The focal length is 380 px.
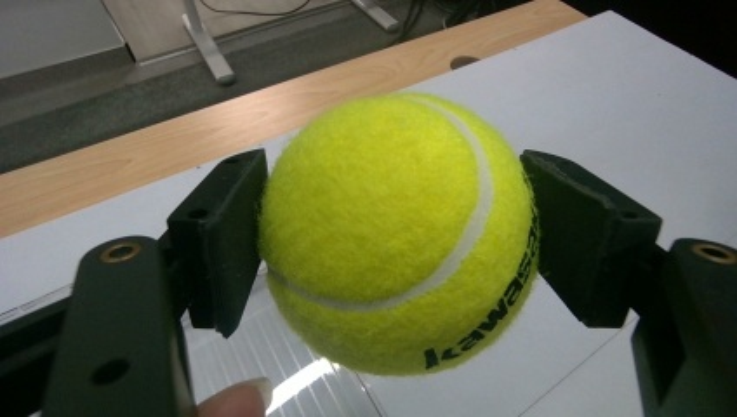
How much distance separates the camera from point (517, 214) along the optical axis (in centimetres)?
8.4

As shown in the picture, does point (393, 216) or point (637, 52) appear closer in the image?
point (393, 216)

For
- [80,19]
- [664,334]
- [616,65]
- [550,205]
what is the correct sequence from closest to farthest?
[664,334] < [550,205] < [616,65] < [80,19]

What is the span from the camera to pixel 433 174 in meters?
0.08

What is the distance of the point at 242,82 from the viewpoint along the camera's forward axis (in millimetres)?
1492

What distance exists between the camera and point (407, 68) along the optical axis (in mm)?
480

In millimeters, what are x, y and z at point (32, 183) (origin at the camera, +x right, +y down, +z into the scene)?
(-315, -24, 350)

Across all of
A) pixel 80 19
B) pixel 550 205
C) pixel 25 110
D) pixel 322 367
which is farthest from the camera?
pixel 80 19

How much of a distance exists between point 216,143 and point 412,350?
35.9 centimetres

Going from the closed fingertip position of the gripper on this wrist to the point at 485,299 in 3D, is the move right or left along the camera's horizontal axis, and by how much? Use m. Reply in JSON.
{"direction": "right", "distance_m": 0.020}

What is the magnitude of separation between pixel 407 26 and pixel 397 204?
187.2cm

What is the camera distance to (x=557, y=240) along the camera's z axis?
0.09 m

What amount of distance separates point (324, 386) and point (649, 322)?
0.667 ft

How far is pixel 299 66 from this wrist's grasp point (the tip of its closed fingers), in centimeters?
160.8

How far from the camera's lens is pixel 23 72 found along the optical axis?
134.1 cm

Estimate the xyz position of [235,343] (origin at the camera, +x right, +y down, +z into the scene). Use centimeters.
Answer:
(-8.8, 8.9, 24.9)

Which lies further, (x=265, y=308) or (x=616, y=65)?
(x=616, y=65)

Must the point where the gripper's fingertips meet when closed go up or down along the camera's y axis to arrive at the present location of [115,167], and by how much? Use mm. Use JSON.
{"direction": "up", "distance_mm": 35}

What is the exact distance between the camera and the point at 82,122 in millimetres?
1315

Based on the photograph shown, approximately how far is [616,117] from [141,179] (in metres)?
0.49

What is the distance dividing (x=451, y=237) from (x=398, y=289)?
15 mm

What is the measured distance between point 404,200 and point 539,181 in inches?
1.73

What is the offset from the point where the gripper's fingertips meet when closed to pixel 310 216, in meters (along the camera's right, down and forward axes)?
(-0.018, 0.006, -0.024)

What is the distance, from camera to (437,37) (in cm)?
52.5

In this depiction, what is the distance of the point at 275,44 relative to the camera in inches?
65.73

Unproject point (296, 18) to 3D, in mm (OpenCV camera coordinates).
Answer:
(-348, -917, 1805)
